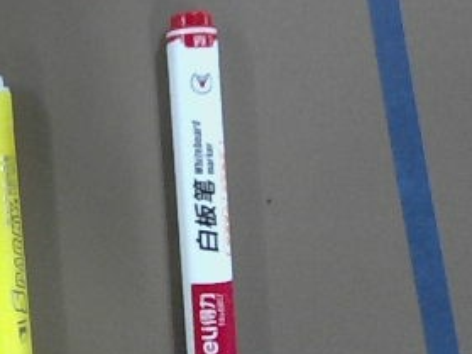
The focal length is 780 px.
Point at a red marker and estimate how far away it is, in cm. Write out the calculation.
Location: (192, 36)
Edge pixels: (181, 260), (228, 257)
Size in the image = √((228 - 181)² + (260 - 257)²) = 47 px
True size ≈ 1.4 cm
Depth = focal length · true size / size in the image = 780 · 1.4 / 47 = 23.2 cm
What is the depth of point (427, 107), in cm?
24.8
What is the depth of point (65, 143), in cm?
24.5
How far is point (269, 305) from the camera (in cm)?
24.4
